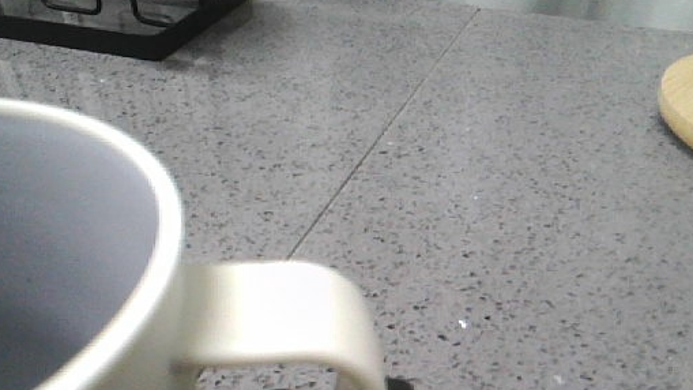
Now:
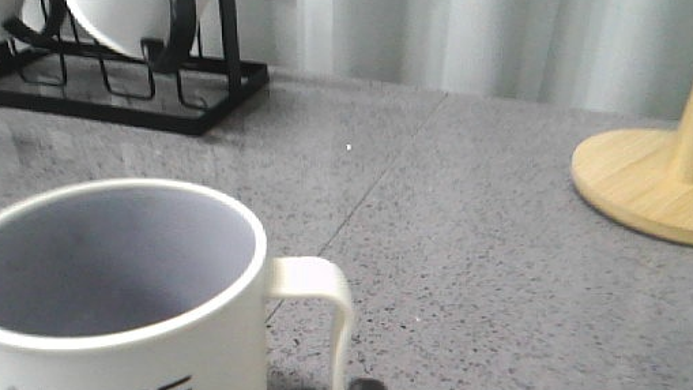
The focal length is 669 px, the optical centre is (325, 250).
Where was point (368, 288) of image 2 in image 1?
[386, 274]
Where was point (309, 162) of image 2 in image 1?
[303, 95]
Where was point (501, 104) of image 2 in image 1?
[548, 22]
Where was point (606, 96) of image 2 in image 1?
[681, 11]
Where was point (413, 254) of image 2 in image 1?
[449, 221]
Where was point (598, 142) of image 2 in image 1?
[692, 65]
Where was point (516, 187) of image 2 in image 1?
[583, 126]
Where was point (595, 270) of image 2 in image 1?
out of view
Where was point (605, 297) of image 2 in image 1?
out of view
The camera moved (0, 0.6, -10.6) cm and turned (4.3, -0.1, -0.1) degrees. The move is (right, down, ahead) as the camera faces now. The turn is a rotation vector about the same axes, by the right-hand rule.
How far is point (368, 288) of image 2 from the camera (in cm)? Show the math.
Same point in image 1: (386, 274)
Lens distortion: small
Without the rotation = (386, 274) rotated by (-4.3, 0.1, 0.1) degrees = (387, 325)
Disparity in y = 325 - 288 = 37 px
Pixels from centre = 325 - 250 = 75 px
Depth = (focal length * move down - pixels from centre * move ahead) / disparity = (669 * 0.6 - 75 * (-10.6)) / 37 = (401.4 - (-795)) / 37 = 1196.4 / 37 = 32.3 cm
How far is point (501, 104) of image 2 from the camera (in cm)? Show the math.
Same point in image 1: (548, 22)
Lens distortion: small
Without the rotation = (548, 22) rotated by (-4.3, 0.1, 0.1) degrees = (545, 77)
Disparity in x = 545 - 501 = 44 px
Pixels from centre = 545 - 325 = 220 px
Depth = (focal length * move right - pixels from centre * move ahead) / disparity = (669 * 0 - 220 * (-10.6)) / 44 = (0 - (-2332)) / 44 = 2332 / 44 = 53.0 cm
